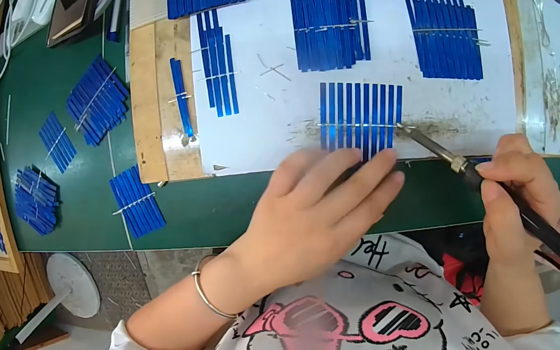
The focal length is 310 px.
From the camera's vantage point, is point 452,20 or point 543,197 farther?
point 452,20

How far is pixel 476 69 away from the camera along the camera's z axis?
0.724ft

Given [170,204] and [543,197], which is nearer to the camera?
[543,197]

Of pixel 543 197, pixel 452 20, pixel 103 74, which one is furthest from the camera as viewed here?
pixel 103 74

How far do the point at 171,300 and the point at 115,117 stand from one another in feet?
0.63

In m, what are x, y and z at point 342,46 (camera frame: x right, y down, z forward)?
(0.048, -0.105, 0.227)

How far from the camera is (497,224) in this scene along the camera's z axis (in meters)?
0.16

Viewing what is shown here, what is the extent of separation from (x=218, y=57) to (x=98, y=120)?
15.6 centimetres

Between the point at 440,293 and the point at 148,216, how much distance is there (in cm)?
33.1

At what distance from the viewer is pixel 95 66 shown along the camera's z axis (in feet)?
0.90

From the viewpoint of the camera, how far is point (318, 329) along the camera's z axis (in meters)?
0.22

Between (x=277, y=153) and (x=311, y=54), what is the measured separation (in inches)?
3.38

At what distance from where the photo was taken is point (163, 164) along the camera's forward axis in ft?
0.87

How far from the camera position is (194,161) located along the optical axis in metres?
0.26

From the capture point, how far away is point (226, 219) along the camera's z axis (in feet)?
0.95

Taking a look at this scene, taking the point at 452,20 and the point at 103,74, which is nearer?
the point at 452,20

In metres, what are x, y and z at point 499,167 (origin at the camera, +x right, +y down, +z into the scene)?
(0.143, -0.008, 0.163)

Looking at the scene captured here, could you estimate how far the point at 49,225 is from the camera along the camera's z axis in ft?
1.01

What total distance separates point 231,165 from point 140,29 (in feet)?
0.52

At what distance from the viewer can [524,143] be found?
17.3cm

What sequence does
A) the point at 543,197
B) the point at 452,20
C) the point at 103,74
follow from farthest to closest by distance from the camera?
the point at 103,74
the point at 452,20
the point at 543,197

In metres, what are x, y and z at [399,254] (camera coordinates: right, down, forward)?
(0.156, 0.104, 0.371)

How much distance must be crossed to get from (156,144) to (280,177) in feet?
0.41
